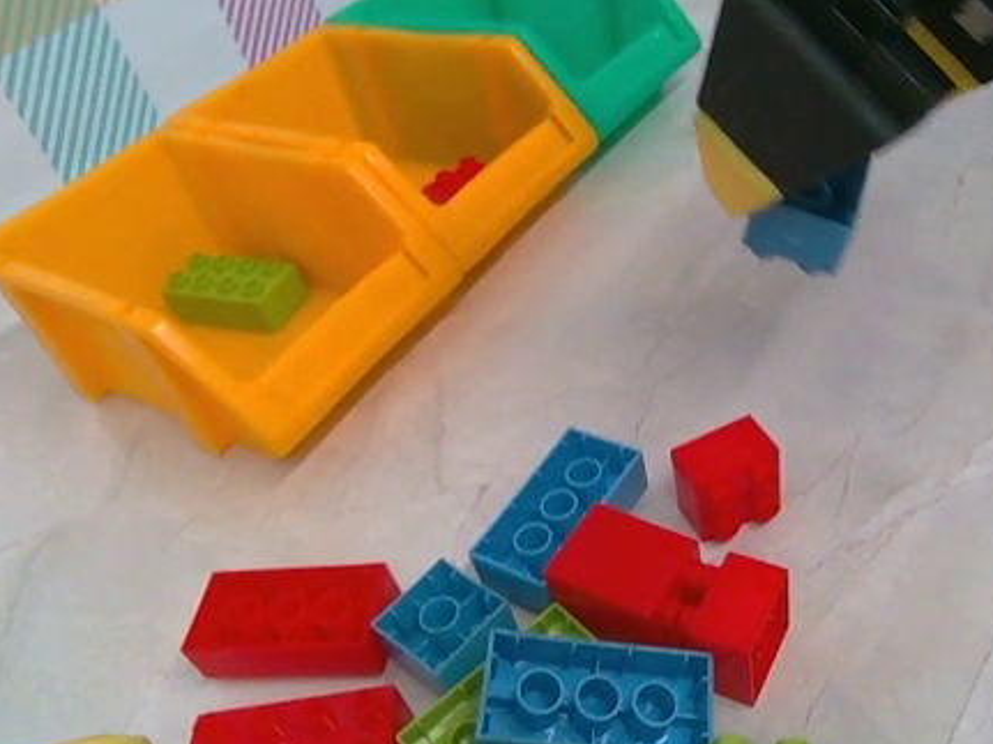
[request] If the lime green brick near (231, 291) were pushed sideways toward the image's middle, would it go left or right?
[reply] Right.
[request] If someone meant to list the lime green brick near (231, 291) and the blue brick near (588, 468) from right to left but mistakenly went left to right, which would they name first, the blue brick near (588, 468) or the lime green brick near (231, 291)?
[reply] The lime green brick.
[request] Reading the photo as a north-up map, which of the lime green brick near (231, 291) or the blue brick near (588, 468) would you reach first when walking in from its northern edge?
[reply] The lime green brick.
